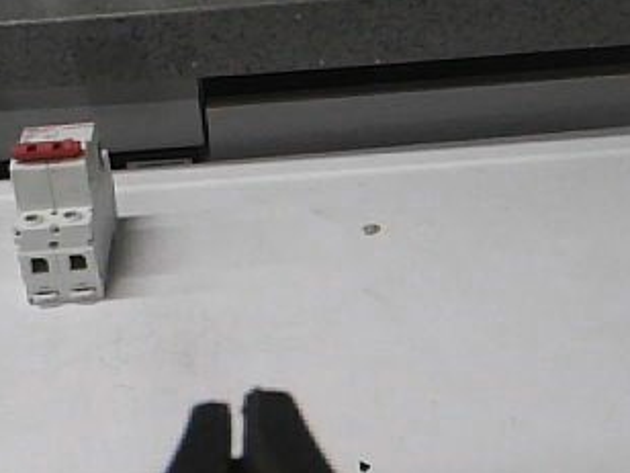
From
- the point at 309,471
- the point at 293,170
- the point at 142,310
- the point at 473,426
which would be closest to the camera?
the point at 309,471

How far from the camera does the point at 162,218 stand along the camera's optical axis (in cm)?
53.7

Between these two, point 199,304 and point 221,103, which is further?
point 221,103

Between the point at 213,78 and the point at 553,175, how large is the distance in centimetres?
19.8

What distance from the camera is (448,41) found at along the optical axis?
0.547 meters

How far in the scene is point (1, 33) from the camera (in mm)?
522

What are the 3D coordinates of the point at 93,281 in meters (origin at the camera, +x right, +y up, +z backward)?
(-0.103, -0.021, -0.463)

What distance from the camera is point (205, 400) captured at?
40.4 cm

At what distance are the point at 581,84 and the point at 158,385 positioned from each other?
31.1 cm

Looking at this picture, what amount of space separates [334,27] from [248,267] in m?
0.142

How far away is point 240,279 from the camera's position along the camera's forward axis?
18.92 inches

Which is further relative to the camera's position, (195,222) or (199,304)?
(195,222)

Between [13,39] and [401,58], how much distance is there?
0.210 metres

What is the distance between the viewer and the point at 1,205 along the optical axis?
1.823ft

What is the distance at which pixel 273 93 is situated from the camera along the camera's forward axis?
0.581 m

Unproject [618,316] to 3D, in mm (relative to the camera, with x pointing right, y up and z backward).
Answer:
(129, -34, -444)

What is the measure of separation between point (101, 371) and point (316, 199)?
16.9cm

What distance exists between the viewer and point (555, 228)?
507mm

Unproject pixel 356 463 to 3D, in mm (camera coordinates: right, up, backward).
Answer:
(15, -82, -372)

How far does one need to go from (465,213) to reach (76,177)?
199 mm

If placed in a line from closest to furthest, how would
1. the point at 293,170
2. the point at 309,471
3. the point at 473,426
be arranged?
the point at 309,471 < the point at 473,426 < the point at 293,170

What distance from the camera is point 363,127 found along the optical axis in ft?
1.930

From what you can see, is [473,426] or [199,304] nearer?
[473,426]
